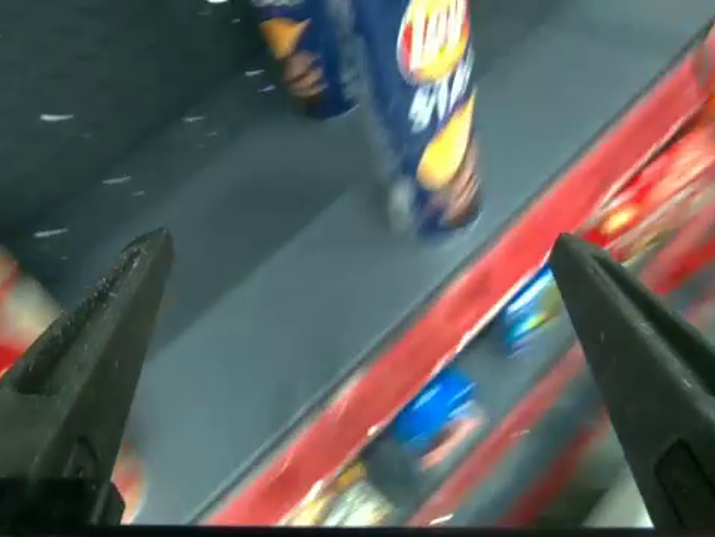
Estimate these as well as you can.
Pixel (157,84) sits 432 mm from the camera.
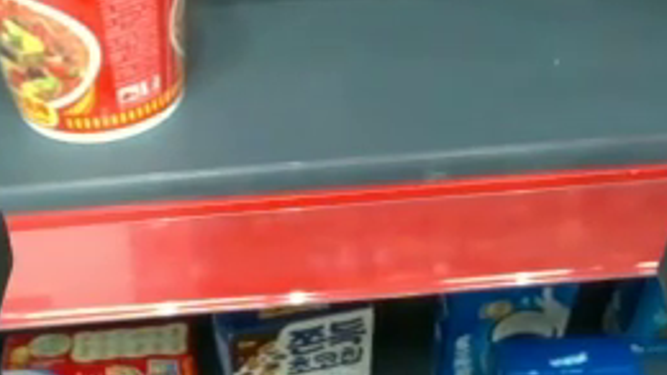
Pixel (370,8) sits 377 mm from the camera.
